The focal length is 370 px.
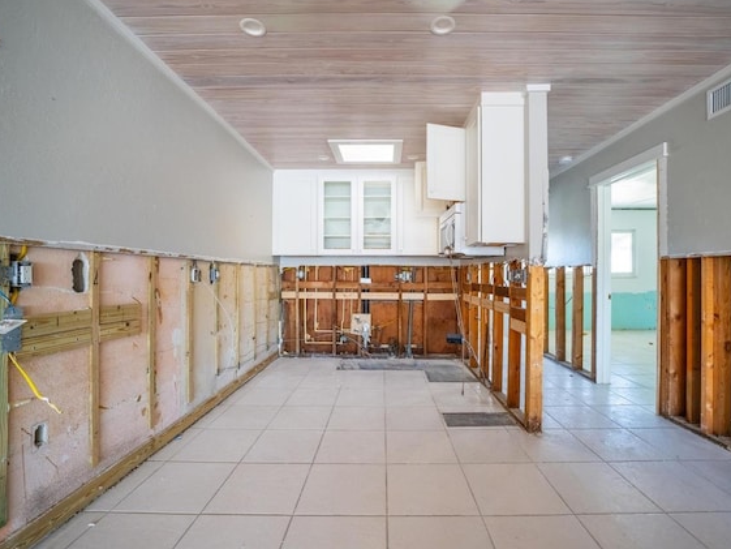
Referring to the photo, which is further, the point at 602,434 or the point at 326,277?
the point at 326,277

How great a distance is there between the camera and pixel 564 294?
5006mm

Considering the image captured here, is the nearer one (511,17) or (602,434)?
(511,17)

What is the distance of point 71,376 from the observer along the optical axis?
1.93 meters

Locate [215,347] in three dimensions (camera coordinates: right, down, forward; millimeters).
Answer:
(-1385, 677, 3529)

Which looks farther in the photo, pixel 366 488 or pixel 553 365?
pixel 553 365

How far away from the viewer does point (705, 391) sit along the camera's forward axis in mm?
2732

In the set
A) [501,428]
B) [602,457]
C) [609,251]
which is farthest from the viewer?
[609,251]

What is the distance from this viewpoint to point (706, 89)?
273 centimetres

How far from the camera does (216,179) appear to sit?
142 inches

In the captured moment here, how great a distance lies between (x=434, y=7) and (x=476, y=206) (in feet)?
5.01

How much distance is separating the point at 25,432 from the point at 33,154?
48.5 inches

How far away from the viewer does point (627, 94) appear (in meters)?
2.94

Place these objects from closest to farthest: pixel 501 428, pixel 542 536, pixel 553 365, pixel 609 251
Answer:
pixel 542 536
pixel 501 428
pixel 609 251
pixel 553 365

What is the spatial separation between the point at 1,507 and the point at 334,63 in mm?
2942

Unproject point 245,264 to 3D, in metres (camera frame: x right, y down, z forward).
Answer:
(-1.35, -0.12, 4.30)

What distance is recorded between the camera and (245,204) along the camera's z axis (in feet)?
14.2

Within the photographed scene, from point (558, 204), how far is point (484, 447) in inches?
153

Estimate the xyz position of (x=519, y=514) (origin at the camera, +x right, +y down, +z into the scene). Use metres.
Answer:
(0.79, 1.23, 1.87)

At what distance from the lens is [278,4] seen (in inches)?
82.2

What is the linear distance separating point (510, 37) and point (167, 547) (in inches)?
131

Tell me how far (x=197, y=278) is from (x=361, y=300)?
272 centimetres

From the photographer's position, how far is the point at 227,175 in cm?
384
